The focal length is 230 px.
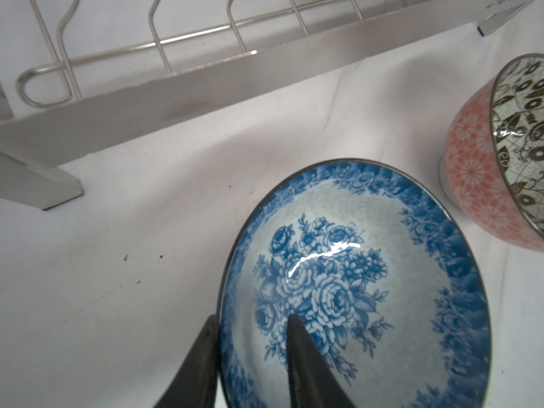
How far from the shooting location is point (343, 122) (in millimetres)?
171

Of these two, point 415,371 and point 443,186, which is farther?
point 443,186

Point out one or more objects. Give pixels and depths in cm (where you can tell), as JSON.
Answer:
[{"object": "blue-floral ceramic bowl", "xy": [354, 282], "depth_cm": 14.3}, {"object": "steel-wire dish rack", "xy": [177, 80]}]

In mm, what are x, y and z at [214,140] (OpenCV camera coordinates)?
(-37, -38, 141)

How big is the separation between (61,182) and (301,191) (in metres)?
0.110

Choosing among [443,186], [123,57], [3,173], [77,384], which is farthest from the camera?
[443,186]

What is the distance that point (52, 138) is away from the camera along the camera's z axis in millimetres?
69

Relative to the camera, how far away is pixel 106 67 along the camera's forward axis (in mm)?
126

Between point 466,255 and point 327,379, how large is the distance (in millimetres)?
90

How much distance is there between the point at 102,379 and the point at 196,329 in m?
0.048

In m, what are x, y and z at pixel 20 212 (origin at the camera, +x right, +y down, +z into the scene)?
(-0.129, 0.004, 0.107)

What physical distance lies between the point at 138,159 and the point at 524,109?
0.883 ft

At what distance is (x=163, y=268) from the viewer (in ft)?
0.404

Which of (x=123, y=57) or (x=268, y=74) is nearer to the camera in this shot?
(x=268, y=74)

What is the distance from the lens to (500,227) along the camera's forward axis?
0.467 feet

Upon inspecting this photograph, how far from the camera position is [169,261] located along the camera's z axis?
125 mm

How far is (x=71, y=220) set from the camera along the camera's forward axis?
4.45 inches

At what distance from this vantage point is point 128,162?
0.124 metres
